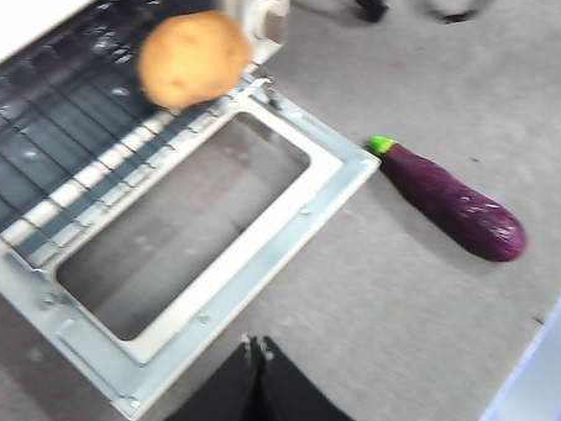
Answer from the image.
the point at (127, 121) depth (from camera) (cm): 52
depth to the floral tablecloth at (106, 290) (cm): Not found.
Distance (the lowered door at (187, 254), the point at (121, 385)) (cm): 14
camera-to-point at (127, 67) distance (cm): 55
